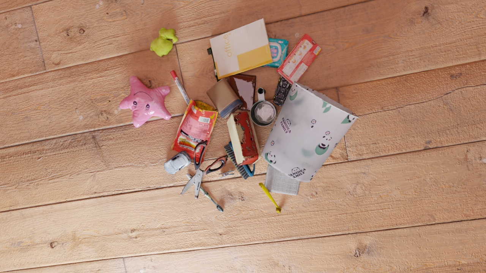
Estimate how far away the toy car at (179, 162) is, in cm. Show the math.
Edge pixels: (166, 171), (188, 155)
Physical size ~ 9.9 cm
Size in the image = sqrt((188 - 166)**2 + (171 - 155)**2) = 27 px
Focal length ~ 350 px
Depth = focal length * physical size / size in the image = 350 * 9.9 / 27 = 128.3 cm
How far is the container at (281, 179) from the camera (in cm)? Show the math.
Edge pixels: (265, 177), (299, 184)
Physical size ~ 11.8 cm
Size in the image = sqrt((299 - 265)**2 + (184 - 177)**2) = 35 px
Depth = focal length * physical size / size in the image = 350 * 11.8 / 35 = 118.0 cm
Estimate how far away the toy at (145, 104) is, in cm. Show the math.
Edge pixels: (119, 106), (165, 106)
Physical size ~ 16.2 cm
Size in the image = 165 - 119 = 46 px
Depth = focal length * physical size / size in the image = 350 * 16.2 / 46 = 123.3 cm
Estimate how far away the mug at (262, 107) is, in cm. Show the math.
Edge pixels: (261, 87), (261, 126)
Physical size ~ 12.8 cm
Size in the image = 126 - 87 = 39 px
Depth = focal length * physical size / size in the image = 350 * 12.8 / 39 = 114.9 cm
